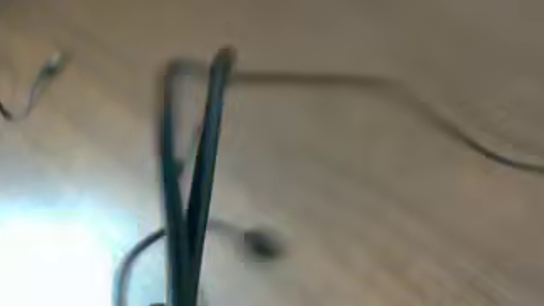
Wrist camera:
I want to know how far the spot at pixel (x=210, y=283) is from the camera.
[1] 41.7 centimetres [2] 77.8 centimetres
1
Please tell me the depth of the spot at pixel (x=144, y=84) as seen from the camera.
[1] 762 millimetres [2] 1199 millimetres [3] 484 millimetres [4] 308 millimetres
3
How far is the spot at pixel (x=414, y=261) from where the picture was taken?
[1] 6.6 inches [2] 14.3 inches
2
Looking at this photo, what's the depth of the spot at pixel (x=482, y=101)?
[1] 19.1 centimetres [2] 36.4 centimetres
2
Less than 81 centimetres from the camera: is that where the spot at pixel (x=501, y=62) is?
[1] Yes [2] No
1
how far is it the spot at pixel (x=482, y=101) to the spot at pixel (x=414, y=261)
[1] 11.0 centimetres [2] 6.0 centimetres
1
